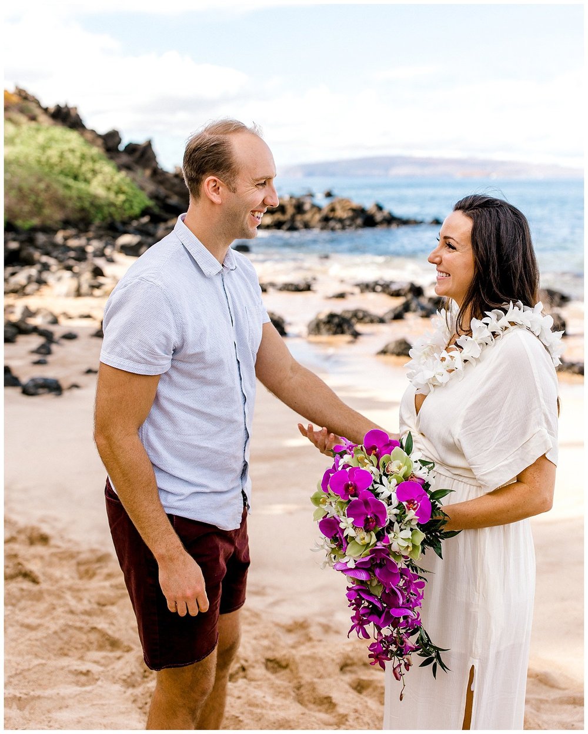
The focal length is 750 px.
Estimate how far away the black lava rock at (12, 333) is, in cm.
1144.5
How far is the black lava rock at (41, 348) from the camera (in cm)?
1053.9
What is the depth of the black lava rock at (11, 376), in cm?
891.4
